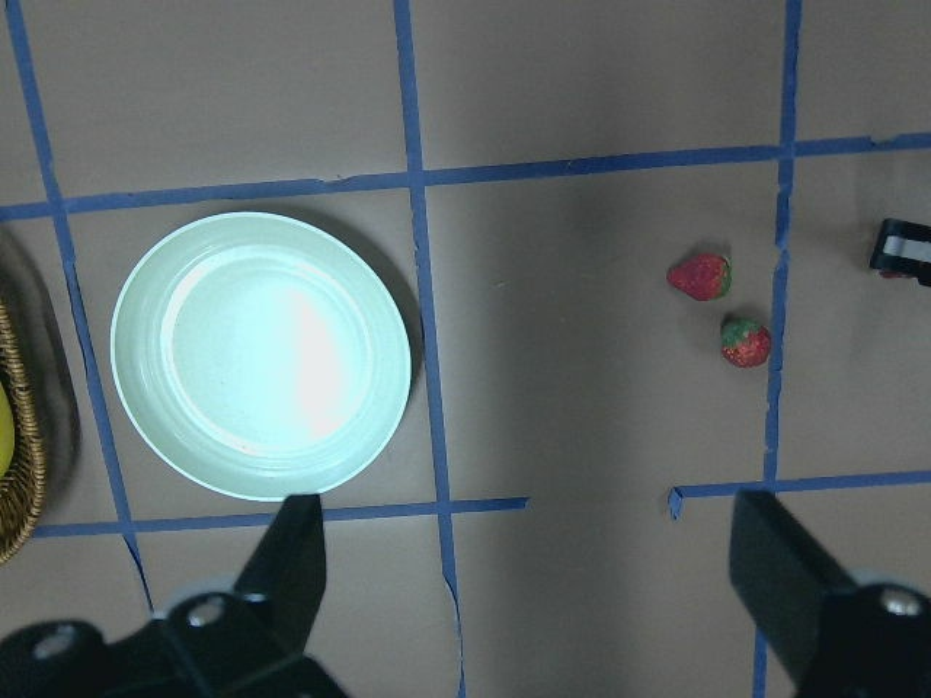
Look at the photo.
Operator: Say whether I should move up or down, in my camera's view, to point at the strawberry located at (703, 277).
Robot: up
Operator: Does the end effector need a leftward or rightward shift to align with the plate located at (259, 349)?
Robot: left
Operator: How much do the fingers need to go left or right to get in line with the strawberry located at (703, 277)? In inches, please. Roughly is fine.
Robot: 5 in right
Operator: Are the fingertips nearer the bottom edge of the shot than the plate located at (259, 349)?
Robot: yes
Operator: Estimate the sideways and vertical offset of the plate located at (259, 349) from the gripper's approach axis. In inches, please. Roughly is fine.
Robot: 7 in left, then 1 in down
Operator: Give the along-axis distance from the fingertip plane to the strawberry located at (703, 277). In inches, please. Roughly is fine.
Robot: approximately 11 in
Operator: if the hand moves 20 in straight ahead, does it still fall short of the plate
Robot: no
